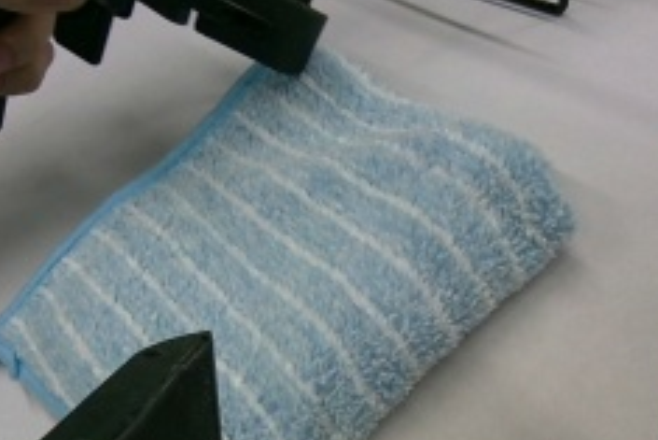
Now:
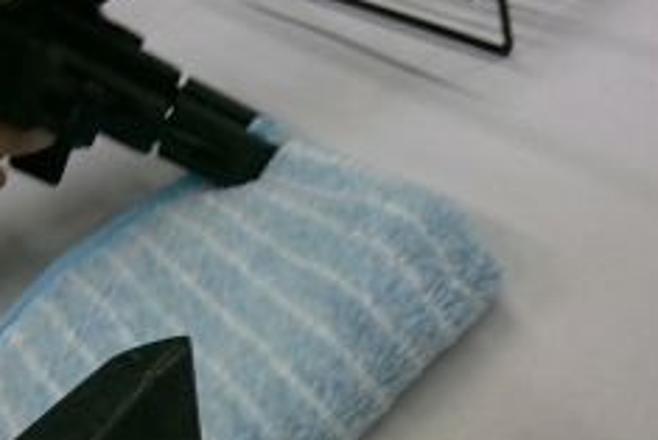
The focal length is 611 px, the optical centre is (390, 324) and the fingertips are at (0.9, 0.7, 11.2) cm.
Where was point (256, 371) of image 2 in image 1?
[332, 298]
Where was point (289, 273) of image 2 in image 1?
[358, 201]
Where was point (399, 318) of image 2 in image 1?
[477, 258]
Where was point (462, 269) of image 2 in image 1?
[541, 218]
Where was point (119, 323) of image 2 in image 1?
[181, 253]
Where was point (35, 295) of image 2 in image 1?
[92, 226]
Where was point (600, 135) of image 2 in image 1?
out of view
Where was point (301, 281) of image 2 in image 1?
[374, 213]
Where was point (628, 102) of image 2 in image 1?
out of view
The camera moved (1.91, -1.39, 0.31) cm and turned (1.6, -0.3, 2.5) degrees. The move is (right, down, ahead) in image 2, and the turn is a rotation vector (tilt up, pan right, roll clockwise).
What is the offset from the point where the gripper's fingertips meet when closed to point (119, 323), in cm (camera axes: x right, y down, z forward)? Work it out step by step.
In image 1: (181, 253)
Lens distortion: small
Corrected for the turn = (181, 253) rotated by (-1.6, 0.3, -2.5) degrees = (183, 279)
Shift in x = 183 - 119 = 64 px
Pixels from centre = 183 - 390 = -207 px
Depth = (focal length * move right - pixels from centre * move ahead) / shift = (611 * 1.91 - (-207) * 0.31) / 64 = (1167.01 - (-64.17)) / 64 = 1231.18 / 64 = 19.2 cm
Right of the camera = (x - centre x) * depth / focal length = (119 - 390) * 19.2 / 611 = -8.5 cm
Down from the camera = (y - centre y) * depth / focal length = (323 - 324) * 19.2 / 611 = 0.0 cm
From the fingertips = (right, down, depth) - fingertips = (-8.5, 0.0, 19.2) - (0.9, 0.7, 11.2) = (-9.4, -0.7, 8.0) cm
Would closing now pinch that exact spot? no
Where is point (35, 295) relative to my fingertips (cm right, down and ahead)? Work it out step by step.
In image 1: (92, 226)
Lens distortion: small
Corrected for the turn = (92, 226) rotated by (-1.6, 0.3, -2.5) degrees = (93, 257)
Shift in x = 93 - 35 = 58 px
Pixels from centre = 93 - 390 = -297 px
Depth = (focal length * move right - pixels from centre * move ahead) / shift = (611 * 1.91 - (-297) * 0.31) / 58 = (1167.01 - (-92.07)) / 58 = 1259.08 / 58 = 21.7 cm
Right of the camera ~ -12.8 cm
Down from the camera ~ -1.0 cm
From the fingertips = (right, down, depth) - fingertips = (-12.8, -1.0, 21.7) - (0.9, 0.7, 11.2) = (-13.7, -1.7, 10.5) cm
Would closing now pinch that exact spot? no
